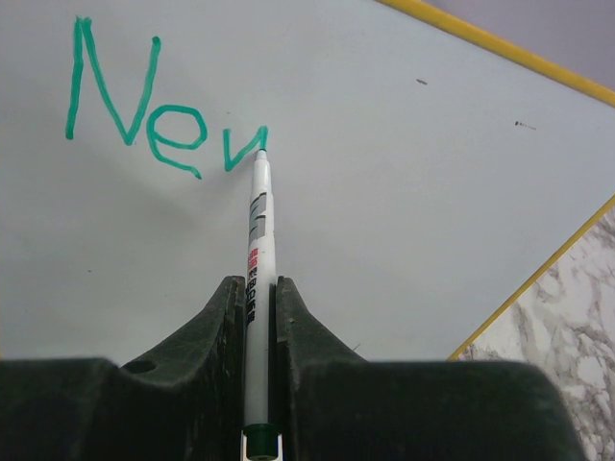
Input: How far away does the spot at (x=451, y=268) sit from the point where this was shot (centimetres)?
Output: 28.4 cm.
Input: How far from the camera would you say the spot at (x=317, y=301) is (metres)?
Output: 0.277 m.
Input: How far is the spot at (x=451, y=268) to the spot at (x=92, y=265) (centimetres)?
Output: 22.2 cm.
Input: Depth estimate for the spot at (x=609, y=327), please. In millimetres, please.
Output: 610 mm.
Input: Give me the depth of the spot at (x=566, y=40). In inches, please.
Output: 21.5 in.
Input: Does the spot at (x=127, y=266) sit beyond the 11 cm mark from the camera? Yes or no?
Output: Yes.
